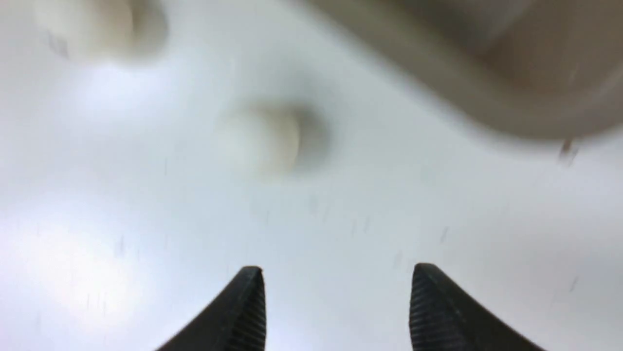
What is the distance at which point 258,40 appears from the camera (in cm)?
22.9

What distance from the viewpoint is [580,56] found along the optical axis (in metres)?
0.164

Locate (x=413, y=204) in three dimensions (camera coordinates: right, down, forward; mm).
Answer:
(49, 11, 232)

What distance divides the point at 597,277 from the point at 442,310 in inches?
7.15

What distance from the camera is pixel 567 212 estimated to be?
0.225 meters

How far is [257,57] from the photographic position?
23.0 cm

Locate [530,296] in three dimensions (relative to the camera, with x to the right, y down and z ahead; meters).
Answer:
(0.110, 0.060, 0.233)

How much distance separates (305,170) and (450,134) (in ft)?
0.253

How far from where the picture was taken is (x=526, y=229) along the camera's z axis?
228mm

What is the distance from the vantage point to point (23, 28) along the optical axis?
24.2 cm

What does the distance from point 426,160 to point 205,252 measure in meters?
0.131

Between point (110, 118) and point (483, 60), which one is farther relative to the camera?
point (110, 118)

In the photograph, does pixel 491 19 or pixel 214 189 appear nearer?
pixel 491 19

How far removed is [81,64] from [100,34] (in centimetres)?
4.9

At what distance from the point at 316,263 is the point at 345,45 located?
0.116 metres

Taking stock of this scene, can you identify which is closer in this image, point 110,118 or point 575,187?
point 575,187

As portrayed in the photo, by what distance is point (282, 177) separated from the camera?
237mm

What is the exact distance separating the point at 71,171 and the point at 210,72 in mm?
99

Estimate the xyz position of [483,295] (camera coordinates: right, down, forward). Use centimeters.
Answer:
(8.6, 6.0, 23.6)

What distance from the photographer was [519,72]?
19.3 centimetres

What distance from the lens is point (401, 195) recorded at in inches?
9.13
